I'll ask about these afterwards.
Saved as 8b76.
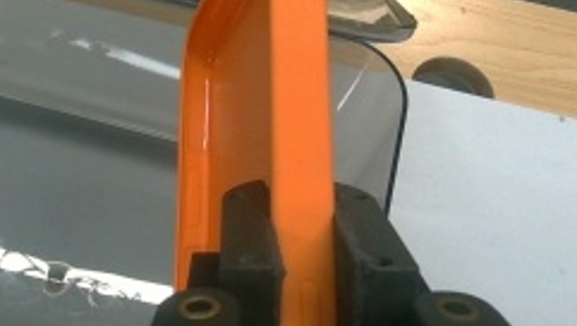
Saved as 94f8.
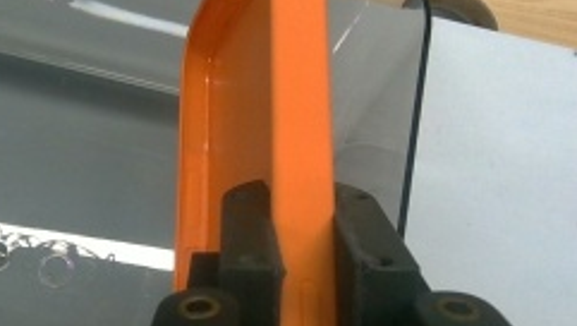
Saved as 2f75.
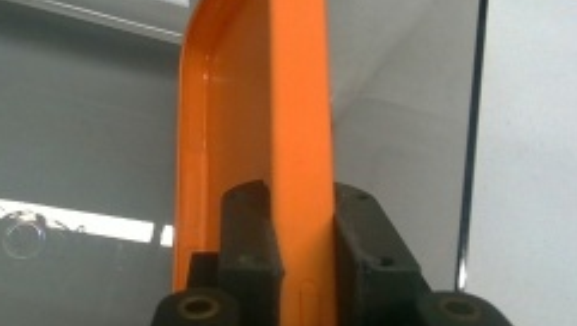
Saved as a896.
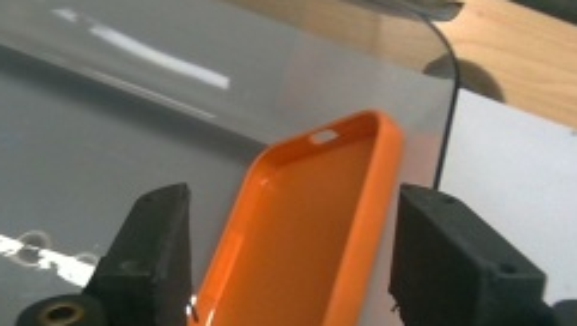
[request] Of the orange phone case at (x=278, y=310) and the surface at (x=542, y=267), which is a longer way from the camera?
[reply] The surface at (x=542, y=267)
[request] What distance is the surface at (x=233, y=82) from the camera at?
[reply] 0.251 metres
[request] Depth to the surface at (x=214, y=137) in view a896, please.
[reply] 0.236 metres
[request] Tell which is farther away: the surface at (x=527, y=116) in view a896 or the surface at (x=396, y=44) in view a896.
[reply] The surface at (x=527, y=116) in view a896
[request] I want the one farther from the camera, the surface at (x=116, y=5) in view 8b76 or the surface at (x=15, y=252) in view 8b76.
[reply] The surface at (x=116, y=5) in view 8b76
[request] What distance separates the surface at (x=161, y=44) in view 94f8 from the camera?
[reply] 0.227 metres
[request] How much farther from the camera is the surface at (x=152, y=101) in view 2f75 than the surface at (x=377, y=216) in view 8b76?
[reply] 0.093 metres
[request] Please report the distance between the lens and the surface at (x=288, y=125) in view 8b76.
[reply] 0.094 metres
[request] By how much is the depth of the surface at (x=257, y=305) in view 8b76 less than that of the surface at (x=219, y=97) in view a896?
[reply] 0.172 metres
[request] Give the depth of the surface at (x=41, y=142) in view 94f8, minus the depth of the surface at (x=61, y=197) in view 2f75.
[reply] 0.036 metres
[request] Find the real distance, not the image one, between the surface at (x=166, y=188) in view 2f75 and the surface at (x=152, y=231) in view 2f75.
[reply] 0.016 metres
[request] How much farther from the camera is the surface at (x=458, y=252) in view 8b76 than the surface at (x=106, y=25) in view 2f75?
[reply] 0.062 metres
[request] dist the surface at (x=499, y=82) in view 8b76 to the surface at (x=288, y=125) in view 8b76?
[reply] 0.269 metres
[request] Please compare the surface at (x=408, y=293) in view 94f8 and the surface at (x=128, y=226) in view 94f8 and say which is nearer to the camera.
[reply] The surface at (x=408, y=293) in view 94f8
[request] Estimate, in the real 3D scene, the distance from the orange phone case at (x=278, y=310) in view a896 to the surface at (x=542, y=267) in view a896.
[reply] 0.141 metres
